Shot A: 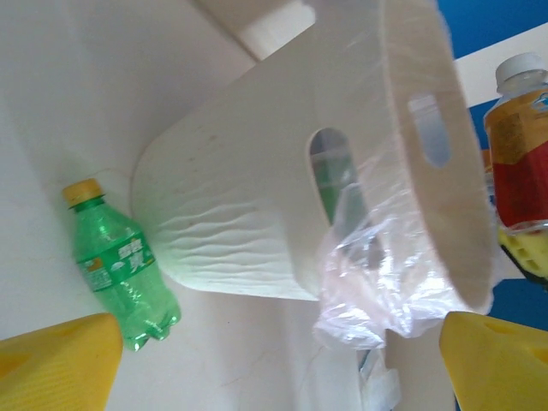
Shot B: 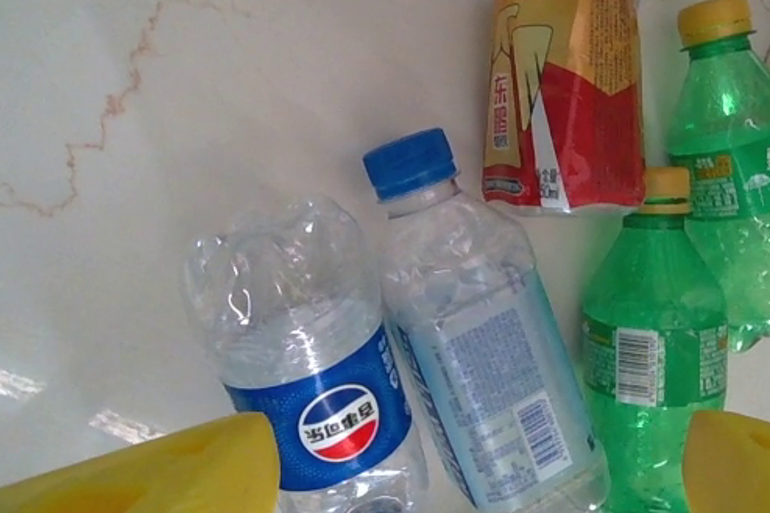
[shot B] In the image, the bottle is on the right.
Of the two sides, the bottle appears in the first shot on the left.
